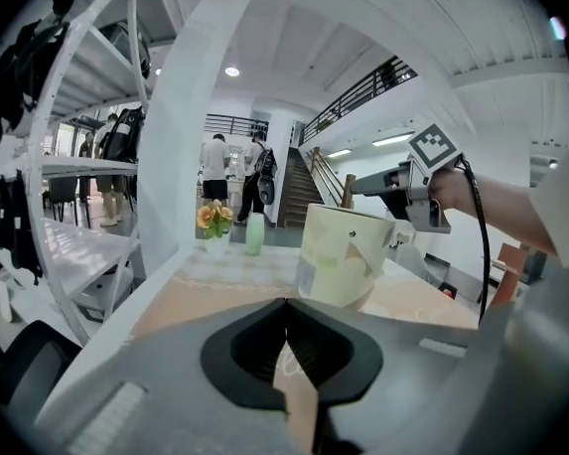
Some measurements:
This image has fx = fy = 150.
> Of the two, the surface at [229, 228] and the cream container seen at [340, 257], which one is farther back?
The surface at [229, 228]
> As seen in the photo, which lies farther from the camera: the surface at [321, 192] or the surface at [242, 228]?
The surface at [321, 192]
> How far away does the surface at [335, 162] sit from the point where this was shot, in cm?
511 cm
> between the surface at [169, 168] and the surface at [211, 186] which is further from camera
The surface at [211, 186]
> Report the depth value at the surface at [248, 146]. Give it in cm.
232 cm
